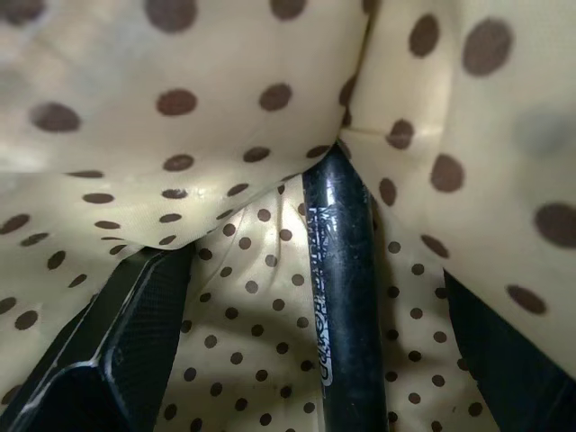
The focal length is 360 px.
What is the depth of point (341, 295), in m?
0.082
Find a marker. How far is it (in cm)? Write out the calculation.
Location: (344, 297)
Opposite edges: (312, 292), (377, 286)
Apparent span = sqrt((377 - 312)^2 + (292 - 286)^2) = 65 px
Physical span: about 1.6 cm
Depth = focal length * physical span / apparent span = 360 * 1.6 / 65 = 8.9 cm
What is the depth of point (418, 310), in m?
0.100
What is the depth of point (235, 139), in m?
0.062
